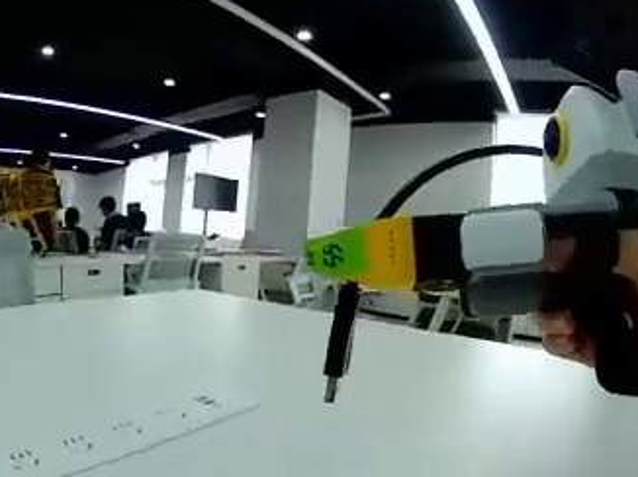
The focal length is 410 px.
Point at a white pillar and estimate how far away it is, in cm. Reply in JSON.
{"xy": [302, 173], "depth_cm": 409.4}
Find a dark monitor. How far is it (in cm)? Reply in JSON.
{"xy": [216, 192], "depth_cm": 398.0}
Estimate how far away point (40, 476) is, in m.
0.19
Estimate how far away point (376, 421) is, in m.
0.34
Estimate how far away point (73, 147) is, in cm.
526.0
